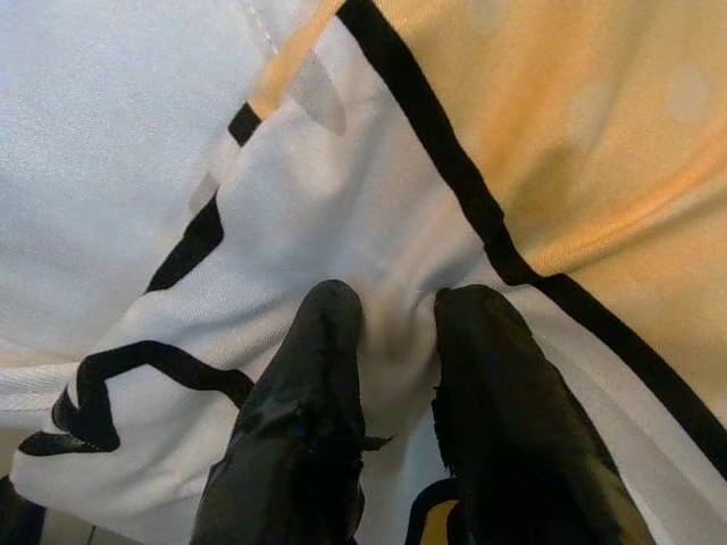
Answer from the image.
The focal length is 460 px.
Comparing pixel (322, 450) with pixel (445, 189), the object at greater depth is pixel (445, 189).
Pixel (721, 277) lies at roughly four inches from the camera.
The vector from pixel (60, 92) to pixel (721, 277) has a length of six inches.
The vector from pixel (445, 189) to pixel (322, 450) has a length of two inches.
